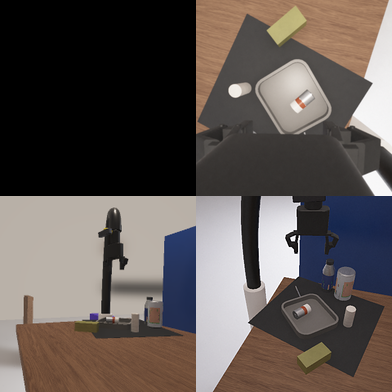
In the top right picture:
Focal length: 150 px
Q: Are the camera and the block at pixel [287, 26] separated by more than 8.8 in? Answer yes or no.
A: yes
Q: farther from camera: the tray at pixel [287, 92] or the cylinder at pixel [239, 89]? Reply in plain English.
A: As for the tray at pixel [287, 92] and the cylinder at pixel [239, 89], the farther away is the tray.
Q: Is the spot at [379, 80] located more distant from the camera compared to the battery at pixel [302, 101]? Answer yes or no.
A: yes
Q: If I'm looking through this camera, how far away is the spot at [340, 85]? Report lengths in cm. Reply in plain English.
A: Relative to the camera, the spot at [340, 85] sits at a depth of 41.0 cm.
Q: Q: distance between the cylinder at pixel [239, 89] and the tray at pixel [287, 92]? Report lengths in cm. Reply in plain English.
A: The distance of the cylinder at pixel [239, 89] from the tray at pixel [287, 92] is about 12.9 cm.
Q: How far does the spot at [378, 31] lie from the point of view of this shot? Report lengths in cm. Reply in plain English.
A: The spot at [378, 31] has a depth from the camera of 38.5 cm.
